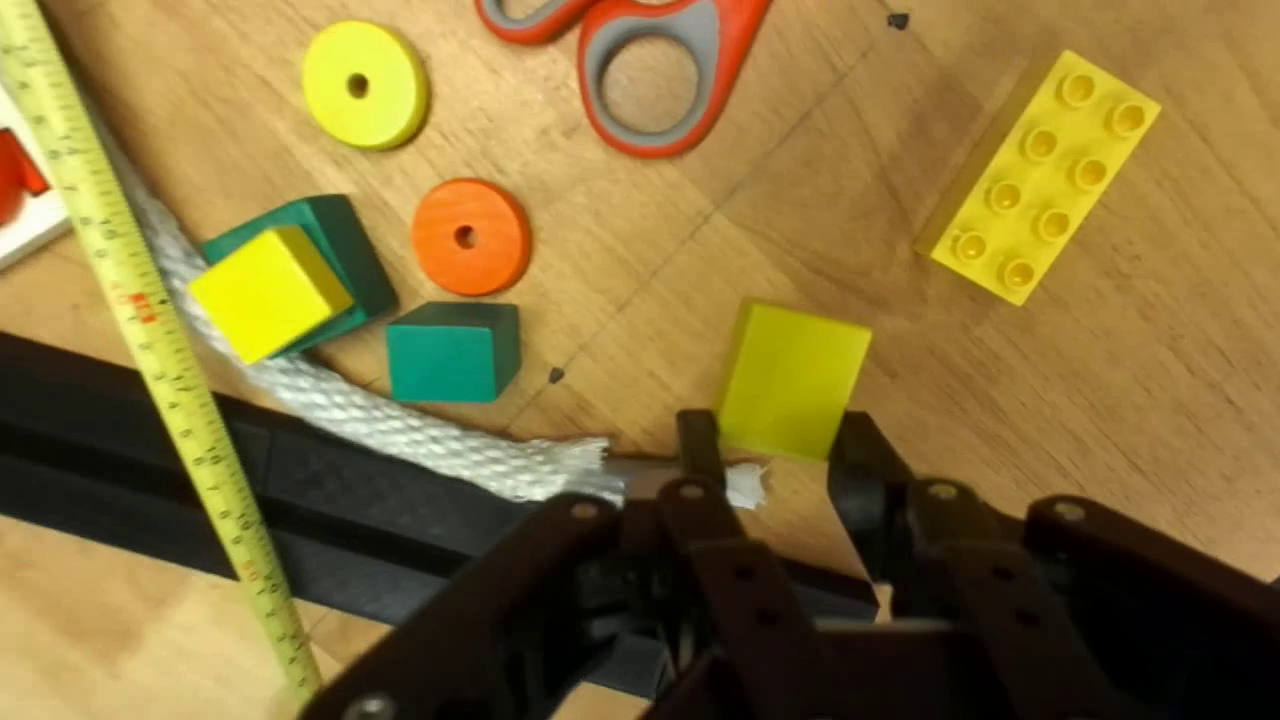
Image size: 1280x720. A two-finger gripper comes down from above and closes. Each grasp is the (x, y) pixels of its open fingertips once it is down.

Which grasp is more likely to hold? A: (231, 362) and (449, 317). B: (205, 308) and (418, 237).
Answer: B

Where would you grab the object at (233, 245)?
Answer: [[263, 191], [375, 340]]

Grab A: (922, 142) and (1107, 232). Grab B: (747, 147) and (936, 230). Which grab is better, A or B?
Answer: A

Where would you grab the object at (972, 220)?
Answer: [[942, 137], [1096, 225]]

